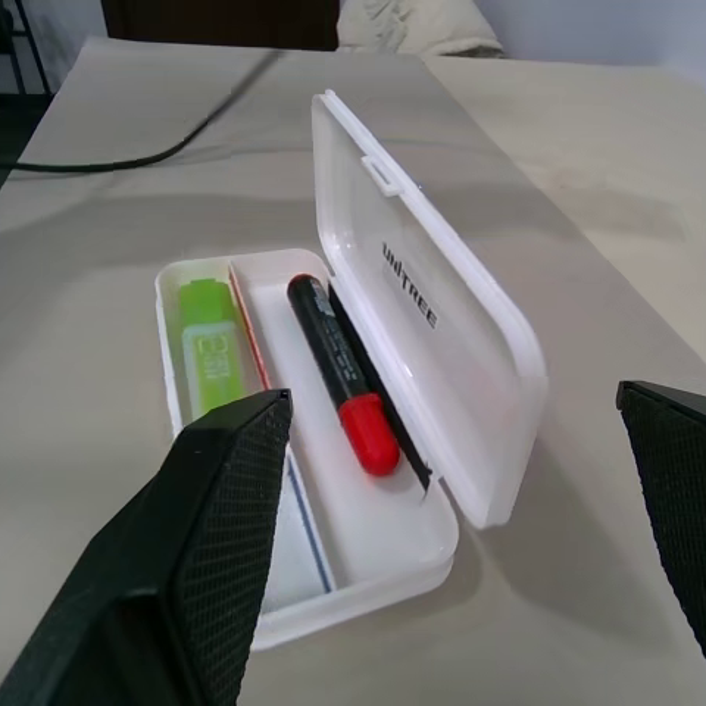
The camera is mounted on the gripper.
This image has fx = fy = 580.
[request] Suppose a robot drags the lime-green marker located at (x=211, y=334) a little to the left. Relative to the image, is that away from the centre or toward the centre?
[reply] Away from the centre.
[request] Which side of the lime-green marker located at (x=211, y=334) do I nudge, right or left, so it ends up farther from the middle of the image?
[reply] Right.
